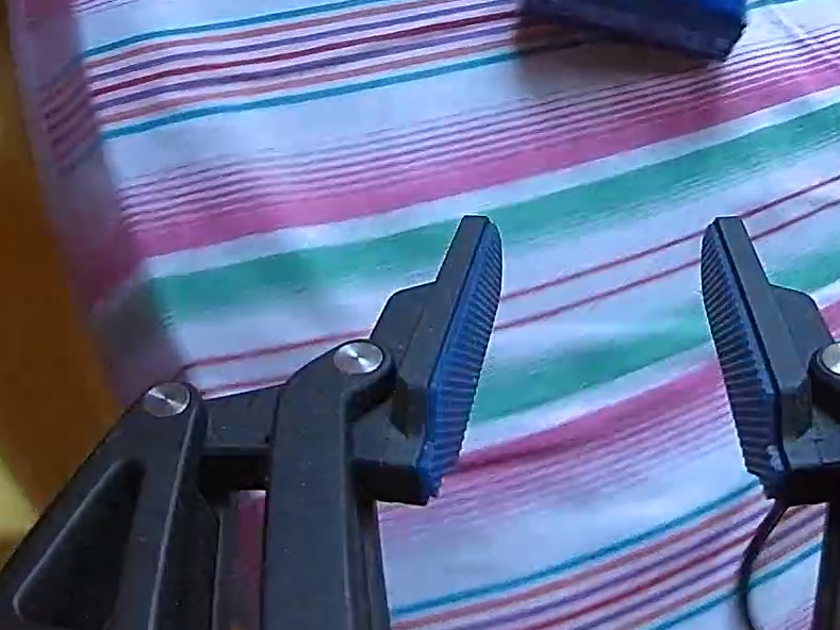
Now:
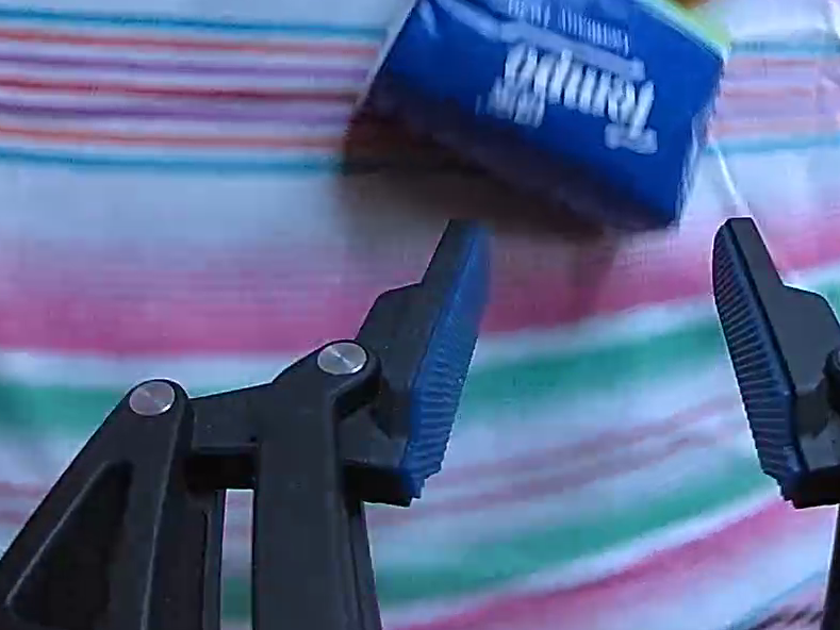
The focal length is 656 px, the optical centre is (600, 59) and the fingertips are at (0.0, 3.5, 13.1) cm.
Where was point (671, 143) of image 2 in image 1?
out of view
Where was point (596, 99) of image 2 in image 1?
out of view
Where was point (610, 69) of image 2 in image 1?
out of view
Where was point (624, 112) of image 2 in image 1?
out of view
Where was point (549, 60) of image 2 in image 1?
out of view
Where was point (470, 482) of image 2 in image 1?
[622, 272]
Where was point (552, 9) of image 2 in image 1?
out of view
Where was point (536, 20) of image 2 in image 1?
out of view
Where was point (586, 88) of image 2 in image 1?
out of view
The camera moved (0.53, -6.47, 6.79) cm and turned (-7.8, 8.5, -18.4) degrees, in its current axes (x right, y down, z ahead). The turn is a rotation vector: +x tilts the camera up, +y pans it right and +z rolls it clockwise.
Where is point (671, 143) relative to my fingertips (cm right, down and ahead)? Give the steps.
In image 1: out of view, so can't triangulate
Depth by eye ≈ 14.1 cm
Right of the camera = (x - centre x) · depth / focal length = (671 - 600) · 14.1 / 656 = 1.5 cm
Down from the camera = (y - centre y) · depth / focal length = (143 - 59) · 14.1 / 656 = 1.8 cm
From the fingertips = (right, down, depth) - fingertips = (1.5, 1.8, 14.1) - (0.0, 3.5, 13.1) = (1.5, -1.7, 1.0) cm
Between the fingers? maybe
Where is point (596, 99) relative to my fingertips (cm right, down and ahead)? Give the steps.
In image 1: out of view, so can't triangulate
Depth by eye ≈ 13.4 cm
Right of the camera = (x - centre x) · depth / focal length = (596 - 600) · 13.4 / 656 = -0.1 cm
Down from the camera = (y - centre y) · depth / focal length = (99 - 59) · 13.4 / 656 = 0.8 cm
From the fingertips = (right, down, depth) - fingertips = (-0.1, 0.8, 13.4) - (0.0, 3.5, 13.1) = (-0.1, -2.7, 0.3) cm
Between the fingers? no
